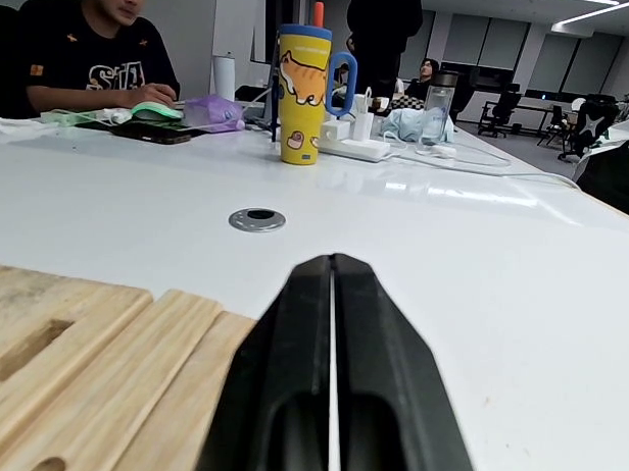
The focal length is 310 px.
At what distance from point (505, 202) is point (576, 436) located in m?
0.390

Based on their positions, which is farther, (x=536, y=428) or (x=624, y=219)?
(x=624, y=219)

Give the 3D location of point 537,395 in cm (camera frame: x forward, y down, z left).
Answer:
(15.8, 8.5, -11.9)

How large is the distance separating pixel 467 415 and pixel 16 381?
188 millimetres

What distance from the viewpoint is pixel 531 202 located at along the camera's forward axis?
473mm

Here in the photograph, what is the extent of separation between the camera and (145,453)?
9.8 cm

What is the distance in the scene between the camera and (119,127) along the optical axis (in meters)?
0.655

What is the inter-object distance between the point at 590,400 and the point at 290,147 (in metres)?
0.501

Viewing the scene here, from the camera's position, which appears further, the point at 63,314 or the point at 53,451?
the point at 63,314

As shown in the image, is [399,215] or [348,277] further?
[399,215]

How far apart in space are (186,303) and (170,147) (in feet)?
1.679

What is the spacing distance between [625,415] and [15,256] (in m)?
0.398

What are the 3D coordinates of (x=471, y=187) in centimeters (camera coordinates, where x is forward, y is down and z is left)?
(52.2, -8.2, -26.5)

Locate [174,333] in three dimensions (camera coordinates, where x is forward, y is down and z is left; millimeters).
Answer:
(142, 45, 65)

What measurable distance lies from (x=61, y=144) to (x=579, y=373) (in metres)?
0.722

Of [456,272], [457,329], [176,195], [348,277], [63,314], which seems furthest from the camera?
[176,195]

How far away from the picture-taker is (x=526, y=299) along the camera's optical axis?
0.778 feet

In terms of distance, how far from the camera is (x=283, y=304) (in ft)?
0.235

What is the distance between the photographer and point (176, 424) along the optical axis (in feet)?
0.352

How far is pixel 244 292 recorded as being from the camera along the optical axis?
0.215 m

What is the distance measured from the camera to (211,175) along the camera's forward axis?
452 mm

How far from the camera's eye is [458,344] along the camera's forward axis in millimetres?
187

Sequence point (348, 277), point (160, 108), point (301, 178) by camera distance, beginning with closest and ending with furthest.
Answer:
1. point (348, 277)
2. point (301, 178)
3. point (160, 108)
